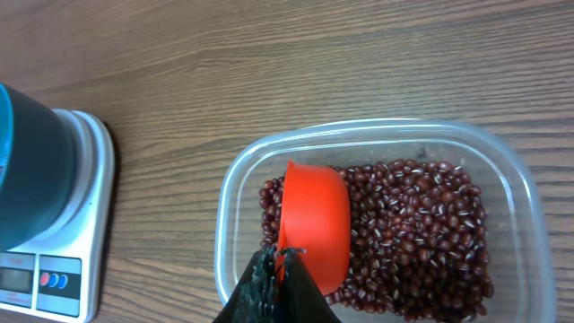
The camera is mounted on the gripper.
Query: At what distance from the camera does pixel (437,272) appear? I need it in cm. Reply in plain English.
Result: Measured from the camera, pixel (437,272) is 17 cm away.
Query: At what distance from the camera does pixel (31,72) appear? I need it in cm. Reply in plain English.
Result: Measured from the camera, pixel (31,72) is 44 cm away.
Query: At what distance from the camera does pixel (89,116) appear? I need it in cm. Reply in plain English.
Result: Measured from the camera, pixel (89,116) is 32 cm away.
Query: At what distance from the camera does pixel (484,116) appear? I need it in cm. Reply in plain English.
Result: Measured from the camera, pixel (484,116) is 20 cm away.
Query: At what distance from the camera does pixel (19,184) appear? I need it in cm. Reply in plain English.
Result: Measured from the camera, pixel (19,184) is 23 cm away.
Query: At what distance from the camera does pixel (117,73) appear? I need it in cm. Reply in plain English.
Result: Measured from the camera, pixel (117,73) is 36 cm away.
